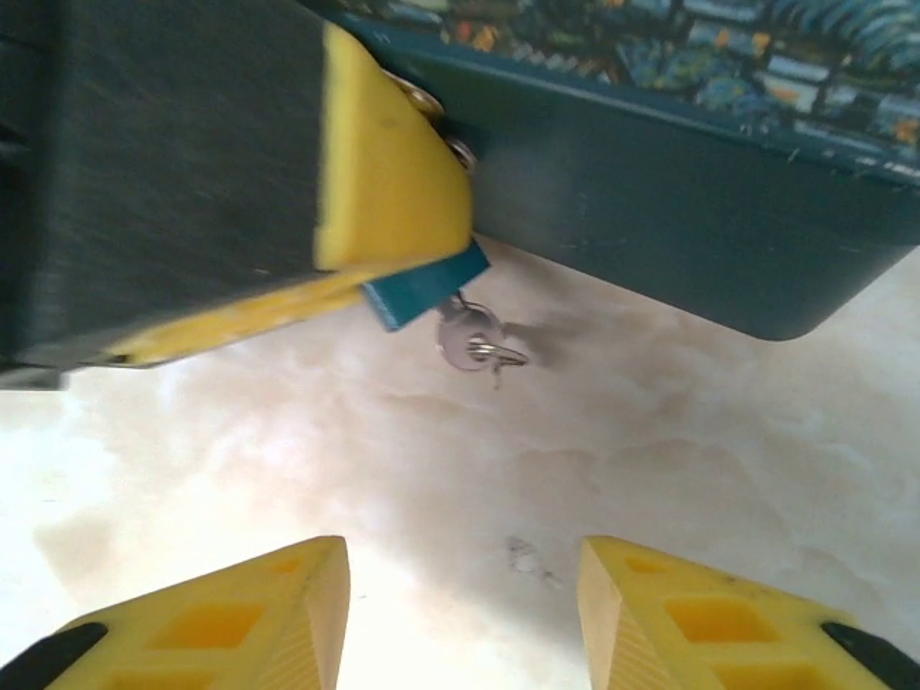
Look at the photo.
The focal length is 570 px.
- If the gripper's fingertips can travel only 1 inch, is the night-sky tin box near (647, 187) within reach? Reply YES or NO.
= NO
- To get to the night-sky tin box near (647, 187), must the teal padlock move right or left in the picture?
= right
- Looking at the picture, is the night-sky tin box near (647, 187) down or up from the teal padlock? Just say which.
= up
